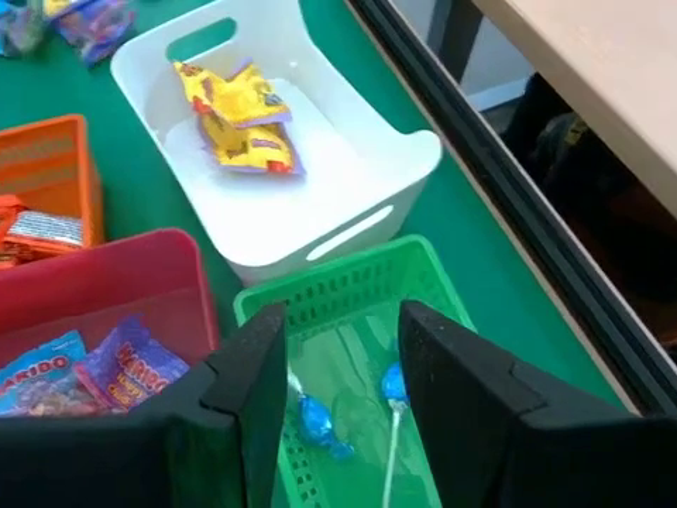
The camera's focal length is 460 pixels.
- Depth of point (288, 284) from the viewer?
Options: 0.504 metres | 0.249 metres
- 0.249 metres
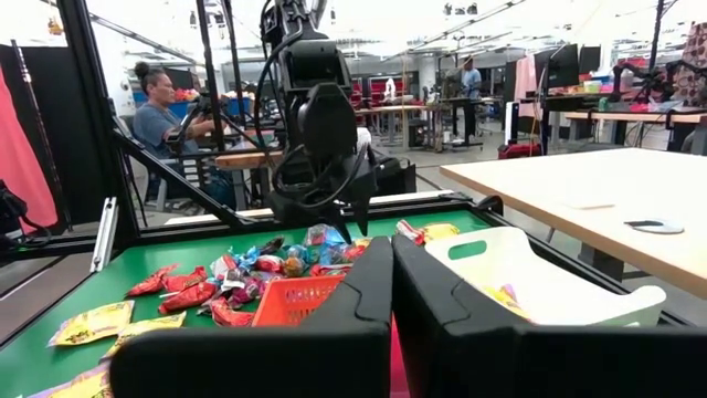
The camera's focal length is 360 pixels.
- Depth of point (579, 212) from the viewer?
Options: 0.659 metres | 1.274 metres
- 0.659 metres
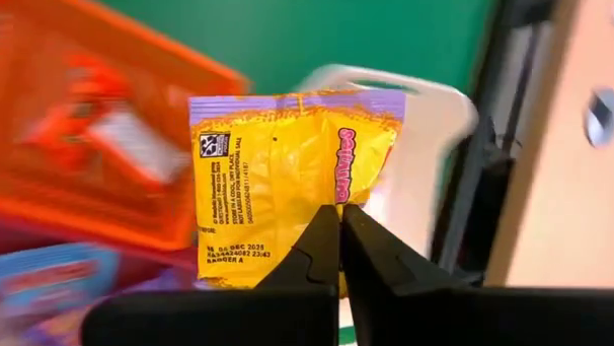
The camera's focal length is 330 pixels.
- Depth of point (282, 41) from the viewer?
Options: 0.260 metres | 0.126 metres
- 0.260 metres
